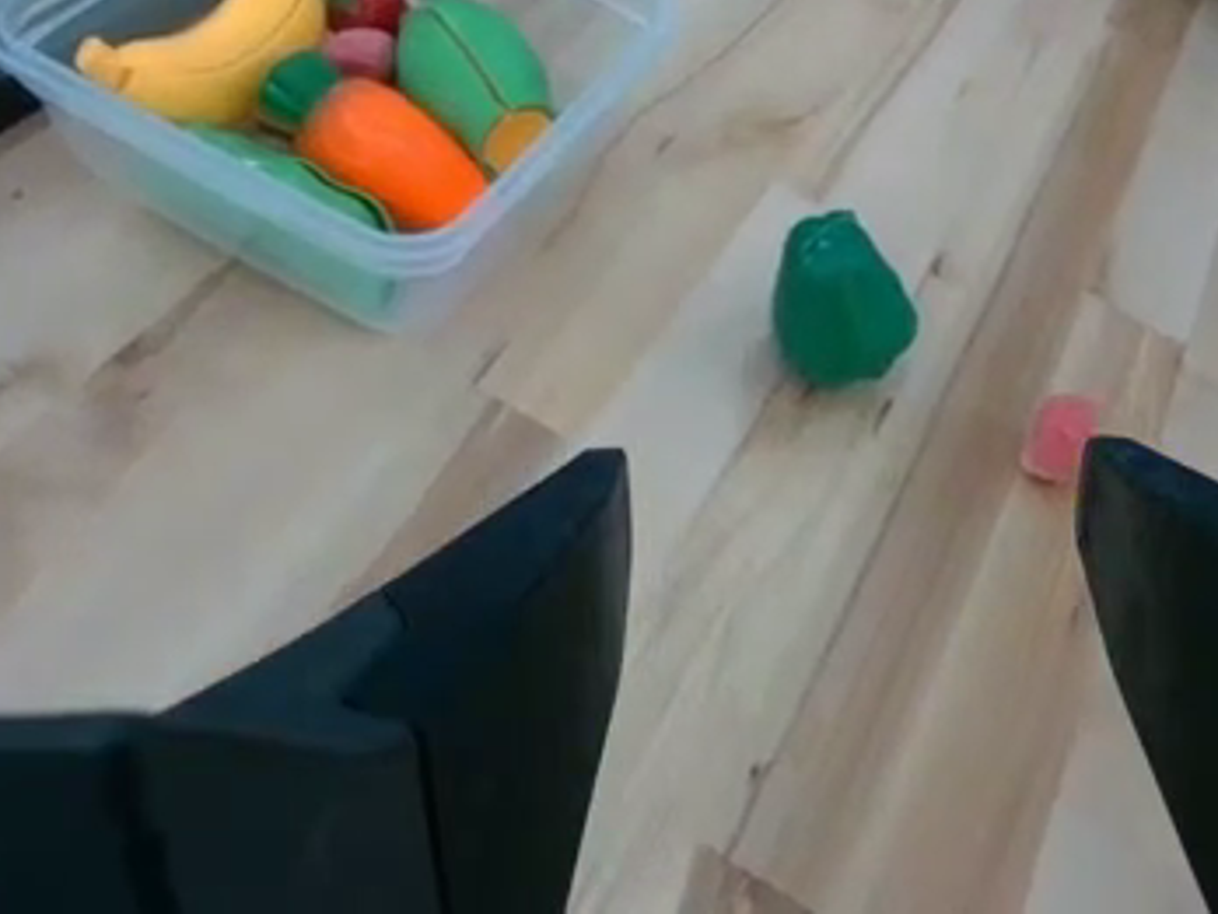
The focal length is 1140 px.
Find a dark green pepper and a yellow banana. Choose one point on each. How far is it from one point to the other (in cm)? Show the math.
Dark green pepper: pixel (848, 320), depth ≈ 37.0 cm
Yellow banana: pixel (194, 71), depth ≈ 37.6 cm
Gap across the image ≈ 23.3 cm
Depth gap = 37.6 − 37.0 = 0.6 cm
Straight-line distance = √(gap across the image² + depth gap²) = √(23.3² + 0.6²) = 23.3 cm
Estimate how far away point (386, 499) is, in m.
0.336
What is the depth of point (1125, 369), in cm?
43.9
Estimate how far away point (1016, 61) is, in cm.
55.3
